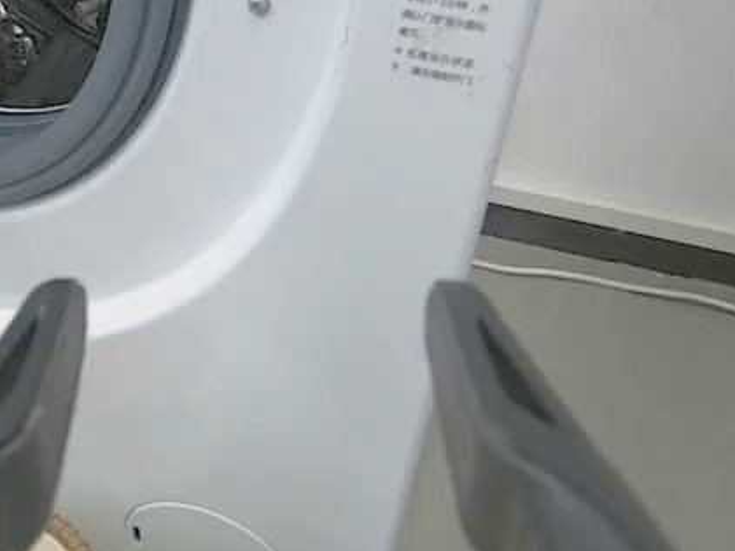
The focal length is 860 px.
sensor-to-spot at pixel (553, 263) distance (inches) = 38.8
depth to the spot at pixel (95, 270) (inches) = 17.1
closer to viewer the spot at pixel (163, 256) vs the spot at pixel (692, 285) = spot at pixel (163, 256)
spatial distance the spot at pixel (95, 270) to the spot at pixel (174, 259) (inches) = 2.0
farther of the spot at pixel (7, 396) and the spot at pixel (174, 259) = spot at pixel (174, 259)
